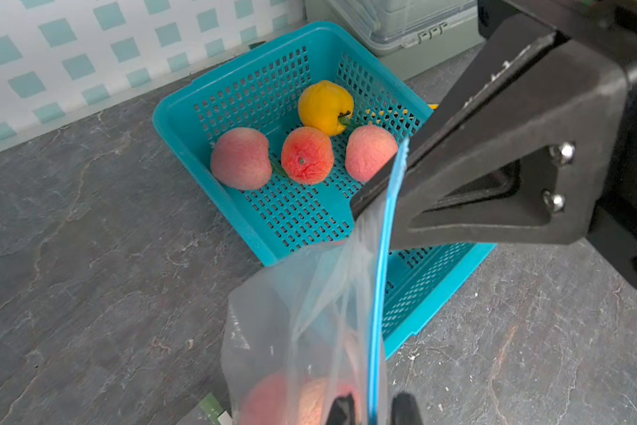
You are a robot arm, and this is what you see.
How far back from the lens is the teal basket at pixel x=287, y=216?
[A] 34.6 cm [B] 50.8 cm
B
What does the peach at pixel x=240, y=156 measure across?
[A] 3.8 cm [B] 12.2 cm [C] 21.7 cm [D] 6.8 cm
D
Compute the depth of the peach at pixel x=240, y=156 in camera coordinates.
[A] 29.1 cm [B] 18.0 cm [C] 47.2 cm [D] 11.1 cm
C
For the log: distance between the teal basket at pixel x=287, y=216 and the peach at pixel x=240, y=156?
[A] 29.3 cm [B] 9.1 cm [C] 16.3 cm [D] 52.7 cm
B
